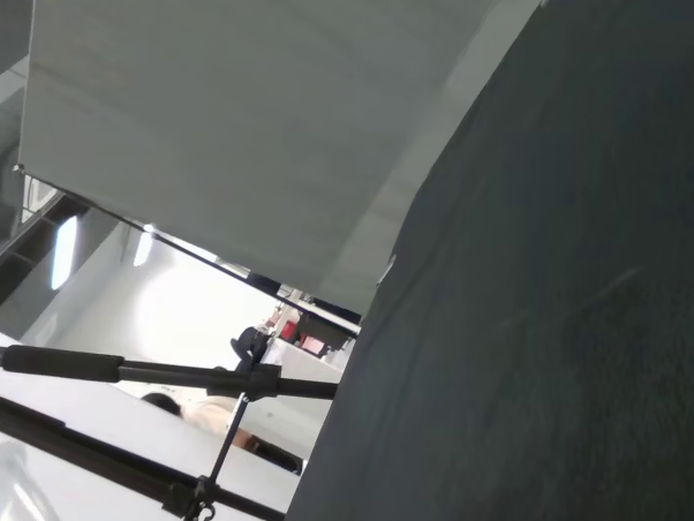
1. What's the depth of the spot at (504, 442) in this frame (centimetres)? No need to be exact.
26 cm
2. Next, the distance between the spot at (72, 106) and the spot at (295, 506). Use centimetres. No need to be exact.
104 cm
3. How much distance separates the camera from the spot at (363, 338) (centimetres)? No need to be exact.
74 cm
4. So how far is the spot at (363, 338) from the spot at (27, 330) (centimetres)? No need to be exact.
650 cm
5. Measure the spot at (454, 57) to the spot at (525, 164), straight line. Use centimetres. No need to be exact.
69 cm
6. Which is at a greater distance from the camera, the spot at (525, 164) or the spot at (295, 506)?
The spot at (295, 506)
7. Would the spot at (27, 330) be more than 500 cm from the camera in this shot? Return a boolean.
True
